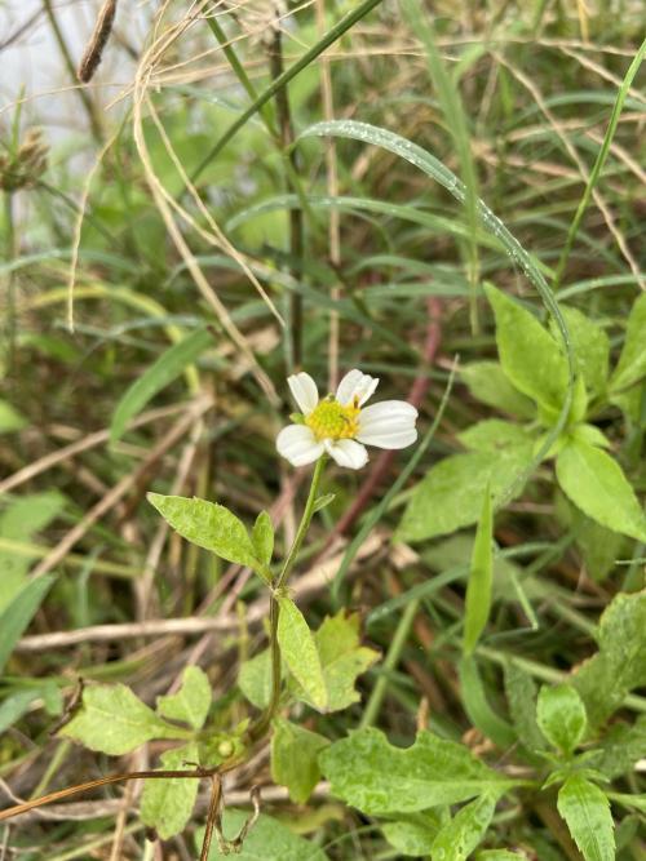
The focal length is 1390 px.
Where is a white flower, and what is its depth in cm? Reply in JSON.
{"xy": [344, 422], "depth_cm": 29.9}
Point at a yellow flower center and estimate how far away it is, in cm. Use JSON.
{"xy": [333, 420], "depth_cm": 29.7}
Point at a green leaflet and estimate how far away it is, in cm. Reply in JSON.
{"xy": [405, 772], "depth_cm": 32.2}
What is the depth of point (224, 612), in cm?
40.0
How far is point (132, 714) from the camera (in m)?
0.332
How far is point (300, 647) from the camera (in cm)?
28.5
